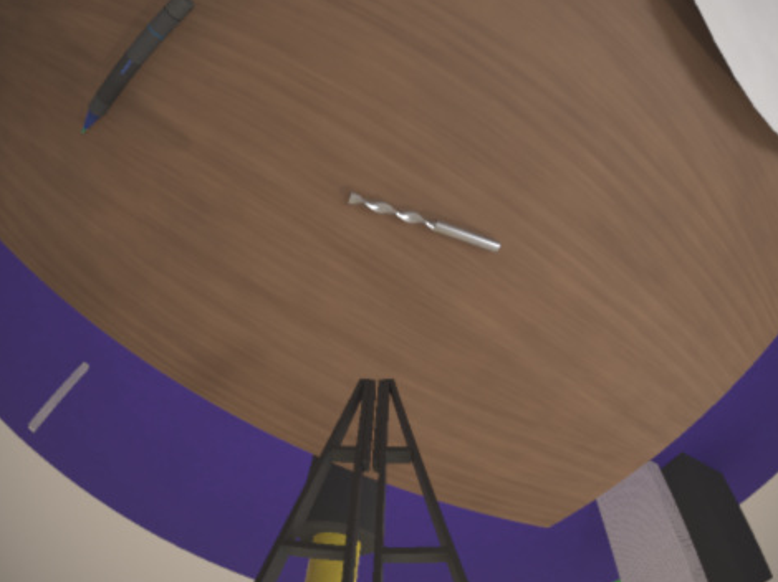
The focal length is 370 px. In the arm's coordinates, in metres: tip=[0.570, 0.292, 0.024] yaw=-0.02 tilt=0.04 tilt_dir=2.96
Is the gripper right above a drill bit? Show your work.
Drill bit: pixel (429, 224)
Where the gripper would land: (392, 280)
Gap right in the image ≈ 0.018 m
Gap up in the image ≈ 0.032 m
Image right, in the arm's axes = (cos(yaw), sin(yaw)) = (cos(-0.02), sin(-0.02)) = (1.000, -0.020)
Image up, in the arm's axes = (-sin(yaw), cos(yaw)) = (0.020, 1.000)
Move = gap right · image right + gap up · image up = 0.018 · (1.000, -0.020) + 0.032 · (0.020, 1.000) = (0.019, 0.032) m
New position = tip + move = (0.570, 0.292) + (0.019, 0.032) = (0.589, 0.324) m
Length of the move = √(0.019² + 0.032²) = 0.037 m
Lined up (within 0.02 m)? 0.037 ≥ 0.02, so no
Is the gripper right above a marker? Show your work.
Marker: pixel (138, 55)
Where the gripper would land: (392, 280)
Gap right in the image ≈ -0.126 m
Gap up in the image ≈ 0.130 m
Image right, in the arm's axes = (cos(yaw), sin(yaw)) = (cos(-0.02), sin(-0.02)) = (1.000, -0.020)
Image up, in the arm's axes = (-sin(yaw), cos(yaw)) = (0.020, 1.000)
Move = gap right · image right + gap up · image up = -0.126 · (1.000, -0.020) + 0.130 · (0.020, 1.000) = (-0.123, 0.133) m
New position = tip + move = (0.570, 0.292) + (-0.123, 0.133) = (0.447, 0.425) m
Length of the move = √((-0.123)² + 0.133²) = 0.181 m
Lined up (within 0.02 m)? 0.181 ≥ 0.02, so no
